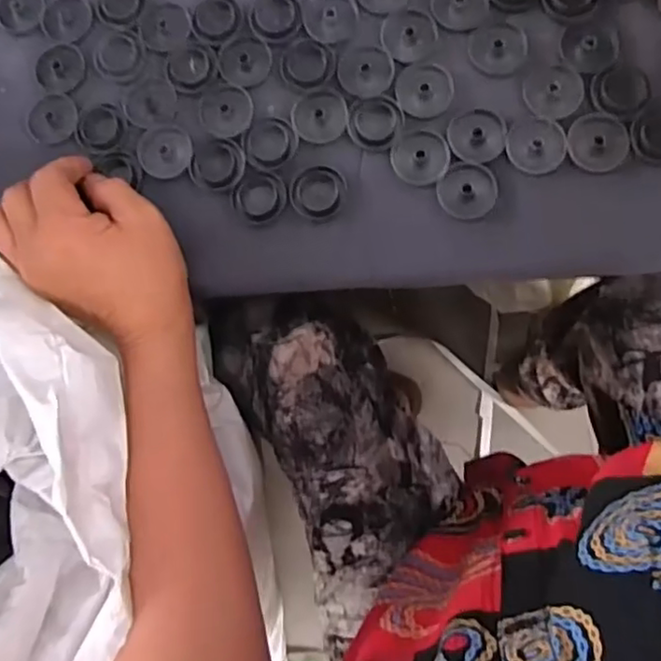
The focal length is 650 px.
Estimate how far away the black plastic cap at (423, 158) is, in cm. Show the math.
Opposite edges: (389, 158), (450, 158)
Physical span ≈ 3.6 cm
Span in the image = 450 - 389 = 61 px
Distance from the camera = focal length * physical span / span in the image = 650 * 3.6 / 61 = 38.4 cm
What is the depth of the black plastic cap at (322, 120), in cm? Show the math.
Opposite edges: (291, 117), (348, 117)
Physical span ≈ 3.4 cm
Span in the image = 348 - 291 = 57 px
Distance from the camera = focal length * physical span / span in the image = 650 * 3.4 / 57 = 38.8 cm
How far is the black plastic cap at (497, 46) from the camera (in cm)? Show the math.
Opposite edges: (467, 49), (527, 49)
Physical span ≈ 3.6 cm
Span in the image = 527 - 467 = 60 px
Distance from the camera = focal length * physical span / span in the image = 650 * 3.6 / 60 = 39.0 cm
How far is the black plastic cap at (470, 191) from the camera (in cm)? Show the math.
Opposite edges: (436, 191), (498, 191)
Physical span ≈ 3.6 cm
Span in the image = 498 - 436 = 62 px
Distance from the camera = focal length * physical span / span in the image = 650 * 3.6 / 62 = 37.7 cm
